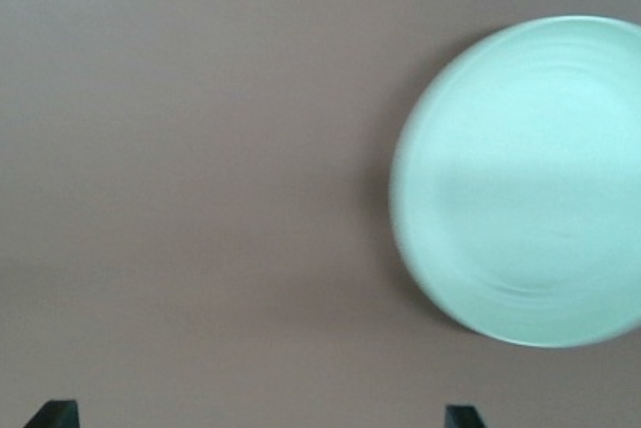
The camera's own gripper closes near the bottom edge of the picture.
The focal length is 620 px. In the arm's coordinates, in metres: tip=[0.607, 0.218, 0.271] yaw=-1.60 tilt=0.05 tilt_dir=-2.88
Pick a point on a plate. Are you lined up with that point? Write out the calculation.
Plate: pixel (563, 178)
Spot straight below the gripper: (283, 215)
Error right in the picture ≈ 0.194 m
Error up in the picture ≈ 0.024 m
Picture right, in the arm's axes = (cos(yaw), sin(yaw)) = (cos(-1.60), sin(-1.60)) = (-0.029, -1.000)
Picture up, in the arm's axes = (-sin(yaw), cos(yaw)) = (1.000, -0.029)
Move = error right · picture right + error up · picture up = 0.194 · (-0.029, -1.000) + 0.024 · (1.000, -0.029) = (0.018, -0.195) m
Goal = tip + move = (0.607, 0.218) + (0.018, -0.195) = (0.625, 0.023) m
Length of the move = √(0.018² + (-0.195)²) = 0.196 m
Lined up (within 0.02 m)? 0.196 ≥ 0.02, so no
